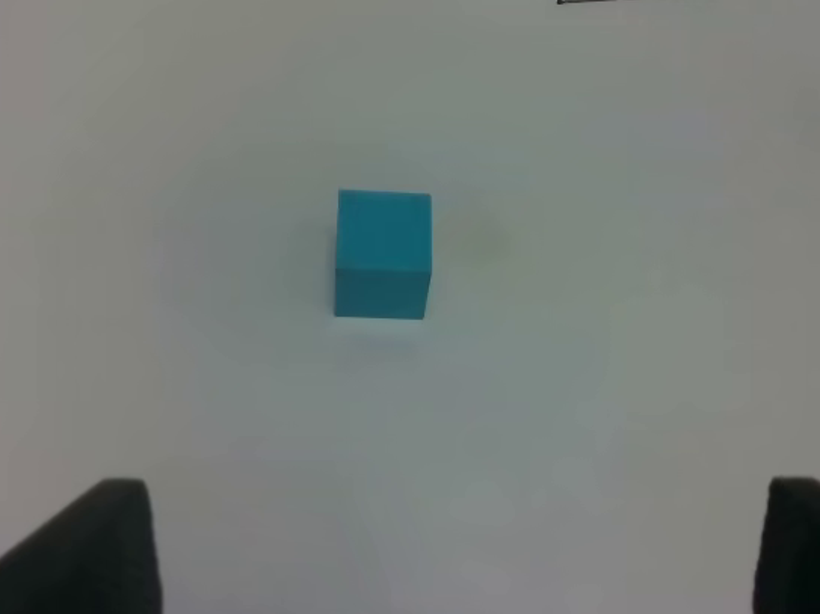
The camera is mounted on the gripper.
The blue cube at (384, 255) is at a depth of 36.3 cm.
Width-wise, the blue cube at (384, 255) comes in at 3.8 cm.
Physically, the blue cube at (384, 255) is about 5.4 cm in length.
